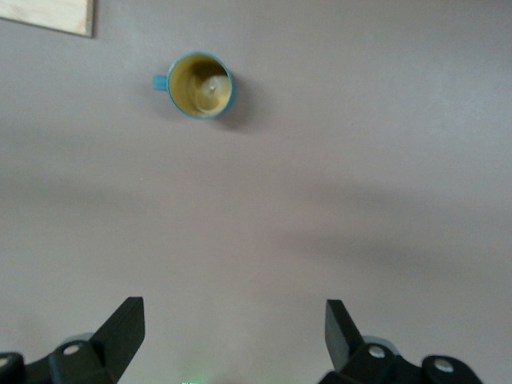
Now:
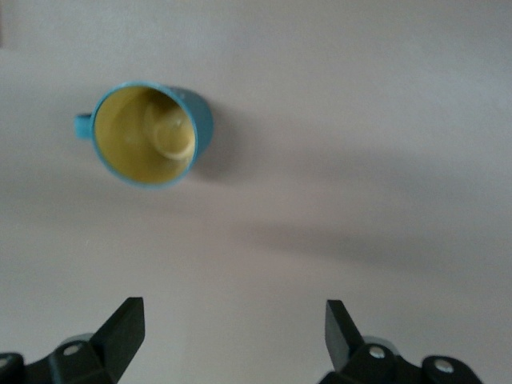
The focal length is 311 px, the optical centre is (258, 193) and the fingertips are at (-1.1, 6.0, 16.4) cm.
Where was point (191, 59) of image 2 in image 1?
[222, 45]
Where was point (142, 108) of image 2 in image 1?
[189, 77]
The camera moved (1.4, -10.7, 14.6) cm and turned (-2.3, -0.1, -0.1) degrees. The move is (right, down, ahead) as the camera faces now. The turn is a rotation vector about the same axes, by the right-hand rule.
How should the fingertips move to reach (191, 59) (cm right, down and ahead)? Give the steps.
In image 1: (222, 45)
Lens distortion: small
Corrected for the turn = (222, 45) rotated by (2.3, 0.1, 0.1) degrees = (222, 29)
Shift in x = 222 - 191 = 31 px
Pixels from centre = 222 - 258 = -36 px
Depth = (focal length × move right - pixels from centre × move ahead) / shift = (311 × 1.4 - (-36) × 14.6) / 31 = (435.4 - (-525.6)) / 31 = 961 / 31 = 31.0 cm
Right of the camera = (x - centre x) × depth / focal length = (191 - 258) × 31.0 / 311 = -6.7 cm
Down from the camera = (y - centre y) × depth / focal length = (59 - 193) × 31.0 / 311 = -13.4 cm
From the fingertips = (right, down, depth) - fingertips = (-6.7, -13.4, 31.0) - (-1.1, 6.0, 16.4) = (-5.6, -19.4, 14.6) cm
Between the fingers? no
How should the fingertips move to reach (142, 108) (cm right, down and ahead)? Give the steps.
In image 1: (189, 77)
Lens distortion: small
Corrected for the turn = (189, 77) rotated by (2.3, 0.1, 0.1) degrees = (189, 62)
Shift in x = 189 - 142 = 47 px
Pixels from centre = 189 - 258 = -69 px
Depth = (focal length × move right - pixels from centre × move ahead) / shift = (311 × 1.4 - (-69) × 14.6) / 47 = (435.4 - (-1007.4)) / 47 = 1442.8 / 47 = 30.7 cm
Right of the camera = (x - centre x) × depth / focal length = (142 - 258) × 30.7 / 311 = -11.5 cm
Down from the camera = (y - centre y) × depth / focal length = (108 - 193) × 30.7 / 311 = -8.4 cm
From the fingertips = (right, down, depth) - fingertips = (-11.5, -8.4, 30.7) - (-1.1, 6.0, 16.4) = (-10.4, -14.4, 14.3) cm
Between the fingers? no
